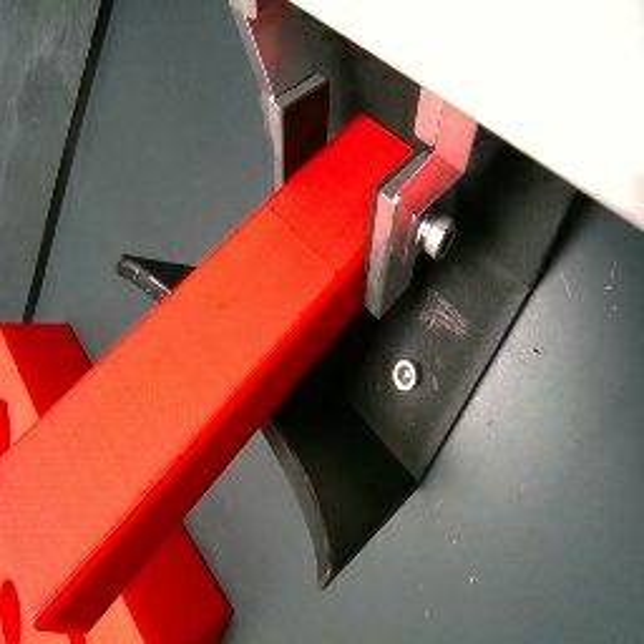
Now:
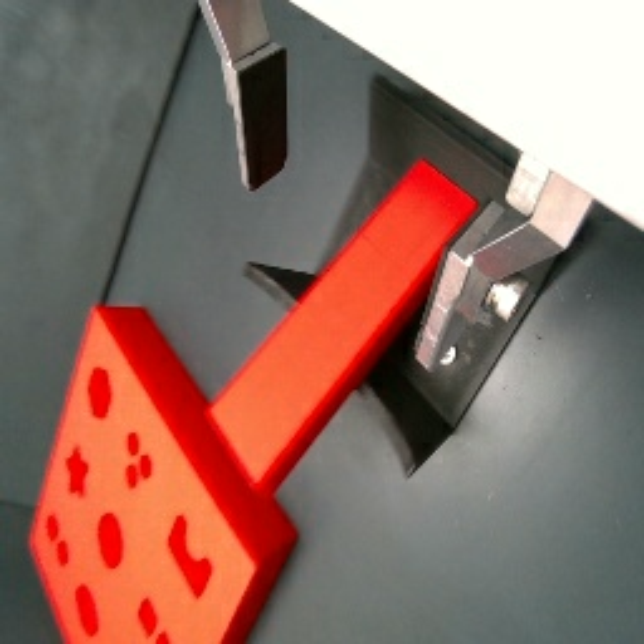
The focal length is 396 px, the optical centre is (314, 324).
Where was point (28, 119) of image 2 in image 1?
out of view
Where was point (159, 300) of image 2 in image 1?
[83, 314]
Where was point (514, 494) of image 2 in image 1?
[506, 580]
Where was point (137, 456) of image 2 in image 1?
hidden
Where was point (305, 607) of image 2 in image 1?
out of view
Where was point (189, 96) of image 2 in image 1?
[111, 69]
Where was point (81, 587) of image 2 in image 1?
out of view
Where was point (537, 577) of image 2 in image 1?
out of view
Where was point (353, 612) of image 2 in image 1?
out of view
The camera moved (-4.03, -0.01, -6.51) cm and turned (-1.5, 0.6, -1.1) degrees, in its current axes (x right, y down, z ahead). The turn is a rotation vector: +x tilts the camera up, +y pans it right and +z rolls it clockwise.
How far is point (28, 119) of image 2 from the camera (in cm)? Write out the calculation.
Same point in image 1: out of view, so can't triangulate
Depth ≈ 34.9 cm
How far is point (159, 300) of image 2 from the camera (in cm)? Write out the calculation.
Same point in image 1: (83, 314)
Lens distortion: small
With the camera's turn undone = (83, 314) rotated by (1.5, -0.6, 1.1) degrees = (77, 299)
Disparity in x = 77 - 159 = -82 px
Pixels from centre = 77 - 314 = -237 px
Depth = (focal length · move right - pixels from centre · move ahead) / disparity = (396 · (-4.03) - (-237) · (-6.51)) / (-82) = (-1595.88 - 1542.87) / (-82) = -3138.75 / (-82) = 38.3 cm
